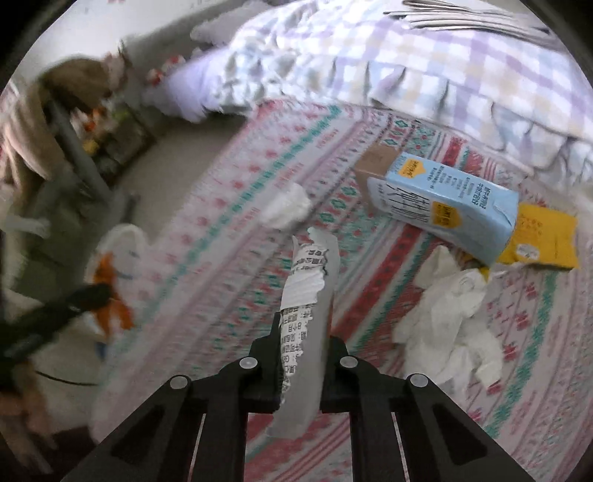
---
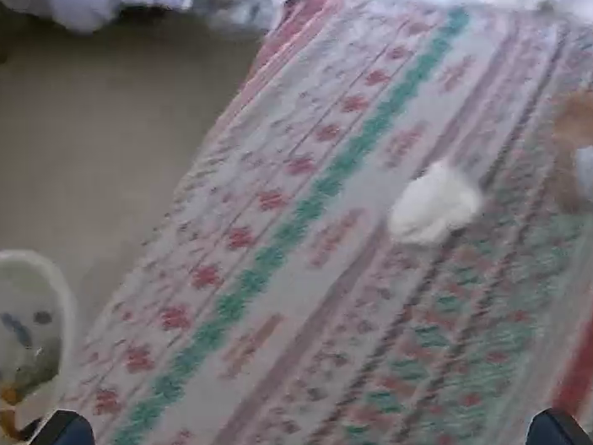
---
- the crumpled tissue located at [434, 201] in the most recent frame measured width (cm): 4.8
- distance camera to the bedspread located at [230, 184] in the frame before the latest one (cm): 24.8
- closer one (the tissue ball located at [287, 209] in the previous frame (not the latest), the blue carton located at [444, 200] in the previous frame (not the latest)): blue carton
